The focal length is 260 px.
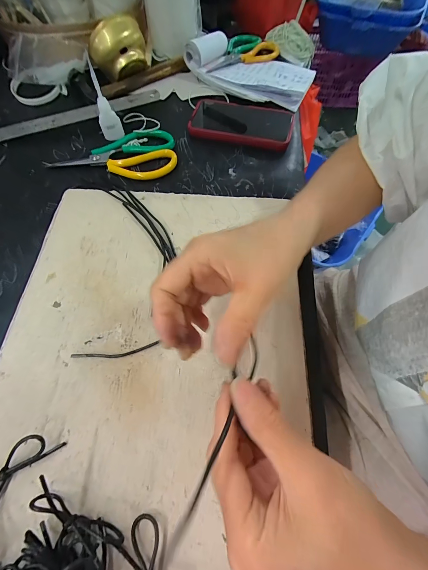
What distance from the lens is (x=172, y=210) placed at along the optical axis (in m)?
0.325

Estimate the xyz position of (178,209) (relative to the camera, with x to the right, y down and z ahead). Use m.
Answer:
(-0.045, -0.097, 0.327)

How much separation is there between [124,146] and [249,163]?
0.198 meters

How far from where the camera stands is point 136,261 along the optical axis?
0.295 m

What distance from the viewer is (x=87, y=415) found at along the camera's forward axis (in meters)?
0.226

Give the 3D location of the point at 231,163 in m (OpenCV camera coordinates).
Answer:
(0.027, -0.188, 0.397)

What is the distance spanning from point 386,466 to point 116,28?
28.81 inches

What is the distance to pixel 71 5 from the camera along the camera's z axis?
18.75 inches

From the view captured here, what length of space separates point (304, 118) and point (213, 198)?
1.628 ft

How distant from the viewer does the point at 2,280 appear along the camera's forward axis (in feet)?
1.015

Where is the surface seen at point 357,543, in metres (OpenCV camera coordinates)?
(0.063, 0.114, 0.113)

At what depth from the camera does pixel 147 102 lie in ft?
1.446

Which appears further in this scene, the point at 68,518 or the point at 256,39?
the point at 256,39

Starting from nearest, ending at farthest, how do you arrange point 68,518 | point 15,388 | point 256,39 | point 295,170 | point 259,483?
point 259,483 < point 68,518 < point 15,388 < point 295,170 < point 256,39

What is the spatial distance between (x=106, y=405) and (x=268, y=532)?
0.165 m

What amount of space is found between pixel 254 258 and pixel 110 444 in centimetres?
19.7

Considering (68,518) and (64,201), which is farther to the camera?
(64,201)

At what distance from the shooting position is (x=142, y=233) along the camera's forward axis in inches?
12.10

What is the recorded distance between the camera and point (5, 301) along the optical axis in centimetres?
30.1

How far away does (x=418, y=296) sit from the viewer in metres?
0.219

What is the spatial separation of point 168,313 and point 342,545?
0.141m

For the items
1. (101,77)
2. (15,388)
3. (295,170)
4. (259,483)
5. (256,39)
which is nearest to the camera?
(259,483)
